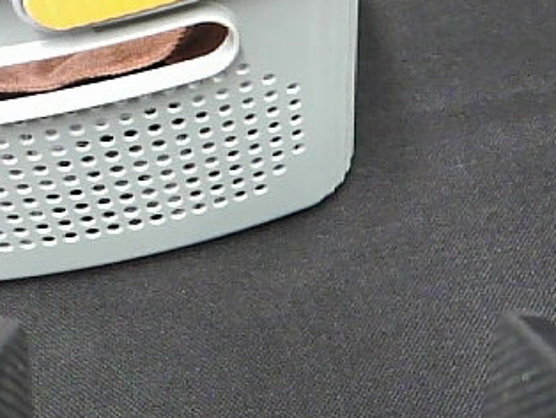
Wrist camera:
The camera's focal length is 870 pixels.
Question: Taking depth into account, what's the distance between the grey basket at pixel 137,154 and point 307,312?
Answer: About 11.2 centimeters apart.

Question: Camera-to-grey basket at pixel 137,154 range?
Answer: It's 38.0 centimeters away.

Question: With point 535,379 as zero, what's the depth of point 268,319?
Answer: by 31.4 centimeters

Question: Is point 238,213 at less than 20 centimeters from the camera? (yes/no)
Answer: no

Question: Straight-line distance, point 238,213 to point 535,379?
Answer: Close to 33.1 centimeters.

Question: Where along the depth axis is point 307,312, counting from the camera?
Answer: Estimated at 41.9 centimeters.

